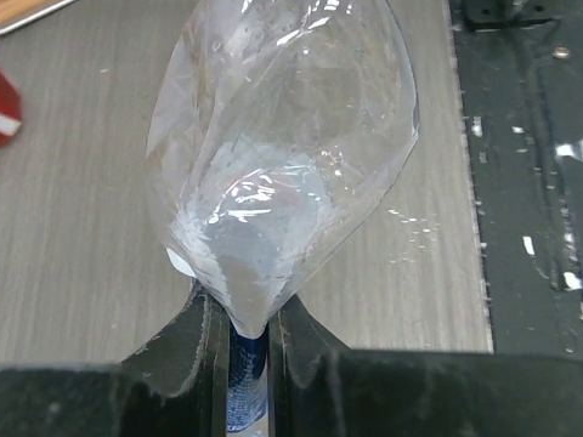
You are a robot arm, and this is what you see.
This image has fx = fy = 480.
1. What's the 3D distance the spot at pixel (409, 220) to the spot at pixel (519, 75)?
14.7 cm
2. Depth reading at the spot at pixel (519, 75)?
37.5 cm
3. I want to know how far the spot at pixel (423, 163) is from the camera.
35.5 cm
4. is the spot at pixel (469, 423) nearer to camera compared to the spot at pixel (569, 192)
yes
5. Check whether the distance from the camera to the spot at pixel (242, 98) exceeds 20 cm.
no
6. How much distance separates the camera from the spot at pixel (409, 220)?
34.0 cm
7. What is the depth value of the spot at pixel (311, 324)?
10.0 cm
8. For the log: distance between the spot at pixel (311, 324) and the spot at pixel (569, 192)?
30.8 cm
